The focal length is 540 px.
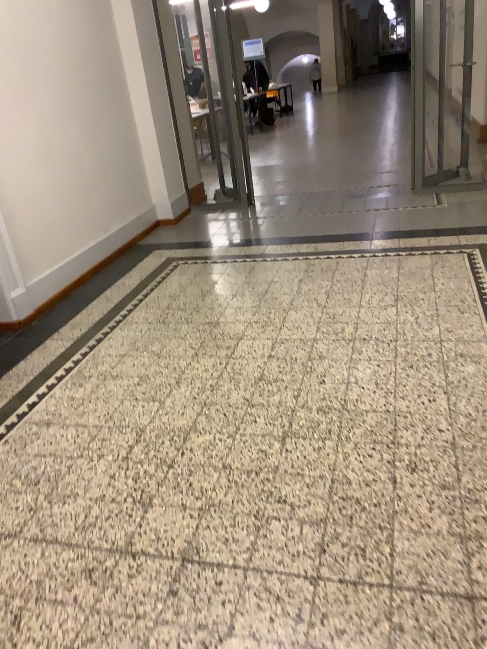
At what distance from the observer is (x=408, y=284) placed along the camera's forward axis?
3.27 metres

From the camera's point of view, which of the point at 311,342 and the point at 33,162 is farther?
the point at 33,162

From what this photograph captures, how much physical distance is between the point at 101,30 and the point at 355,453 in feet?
13.8

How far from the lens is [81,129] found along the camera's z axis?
4.15 meters

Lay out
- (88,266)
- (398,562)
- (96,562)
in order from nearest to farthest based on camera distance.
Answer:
(398,562) < (96,562) < (88,266)

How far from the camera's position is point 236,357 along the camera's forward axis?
271 cm

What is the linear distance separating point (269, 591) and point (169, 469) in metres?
0.65

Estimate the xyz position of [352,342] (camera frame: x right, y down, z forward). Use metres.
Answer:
(0.55, 0.12, 2.69)

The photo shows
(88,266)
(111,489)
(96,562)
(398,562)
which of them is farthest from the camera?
(88,266)

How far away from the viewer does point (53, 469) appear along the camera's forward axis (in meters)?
2.09

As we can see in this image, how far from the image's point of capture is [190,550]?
5.40 feet

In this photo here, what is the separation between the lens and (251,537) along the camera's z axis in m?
1.66

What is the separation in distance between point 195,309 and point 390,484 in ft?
5.99

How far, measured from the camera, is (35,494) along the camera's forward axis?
77.8 inches

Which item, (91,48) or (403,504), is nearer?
(403,504)

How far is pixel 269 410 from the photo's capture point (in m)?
2.27

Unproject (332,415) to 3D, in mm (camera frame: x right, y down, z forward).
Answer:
(362, 396, 2172)

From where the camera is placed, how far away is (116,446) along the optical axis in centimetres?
217

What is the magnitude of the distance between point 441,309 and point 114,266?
2.56 m

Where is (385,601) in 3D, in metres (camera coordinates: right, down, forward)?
(0.37, 0.74, 1.41)

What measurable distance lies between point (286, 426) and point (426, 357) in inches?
30.8

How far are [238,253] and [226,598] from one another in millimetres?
3038

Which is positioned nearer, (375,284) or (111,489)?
(111,489)
